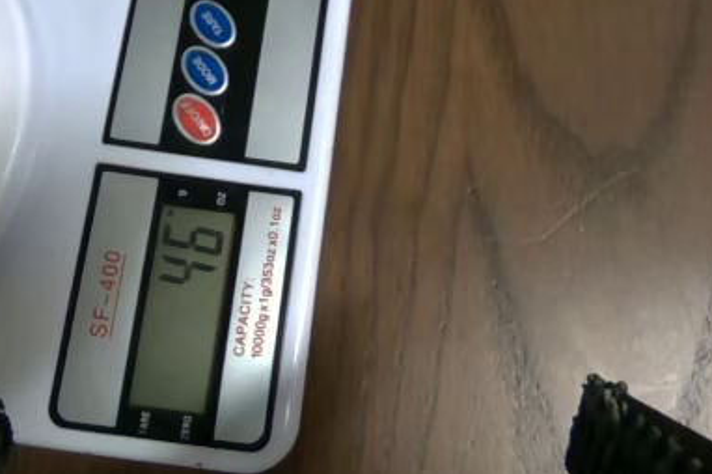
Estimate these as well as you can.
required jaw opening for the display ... 0.8 in
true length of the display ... 2.0 in
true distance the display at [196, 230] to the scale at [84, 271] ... 1.2 in
